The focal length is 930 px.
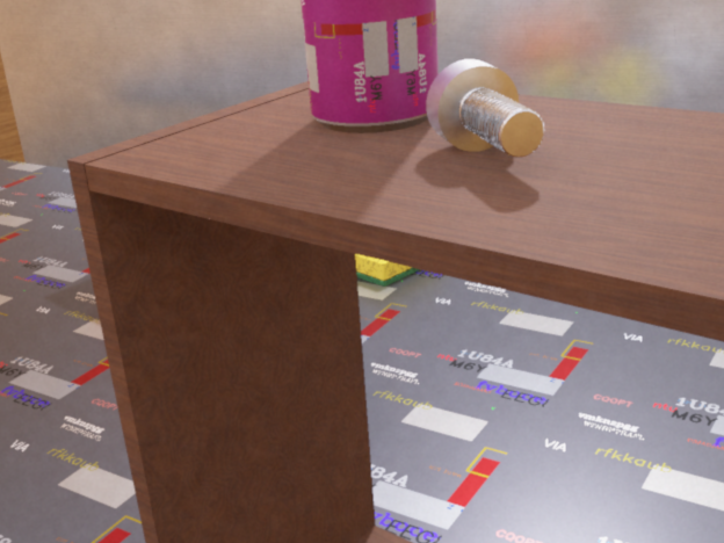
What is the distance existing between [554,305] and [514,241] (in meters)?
0.632

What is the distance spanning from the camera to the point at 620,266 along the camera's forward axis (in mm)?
238

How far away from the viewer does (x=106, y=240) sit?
375mm

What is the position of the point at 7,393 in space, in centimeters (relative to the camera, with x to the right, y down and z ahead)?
(-30.3, 10.5, 78.7)

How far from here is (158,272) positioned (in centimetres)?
40.0

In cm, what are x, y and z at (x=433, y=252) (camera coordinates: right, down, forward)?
(2.0, -0.5, 26.6)

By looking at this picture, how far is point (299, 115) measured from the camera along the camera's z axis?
0.406 m

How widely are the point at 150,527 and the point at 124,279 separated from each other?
12.6 centimetres

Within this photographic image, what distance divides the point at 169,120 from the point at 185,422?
4.135 ft

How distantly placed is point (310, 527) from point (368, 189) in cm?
28.2

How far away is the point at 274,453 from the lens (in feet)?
1.603

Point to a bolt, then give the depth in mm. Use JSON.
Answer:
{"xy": [482, 110], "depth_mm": 312}

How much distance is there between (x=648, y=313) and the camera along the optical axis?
23.1 centimetres

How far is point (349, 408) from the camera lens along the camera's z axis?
0.535 metres

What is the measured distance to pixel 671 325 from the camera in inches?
8.97
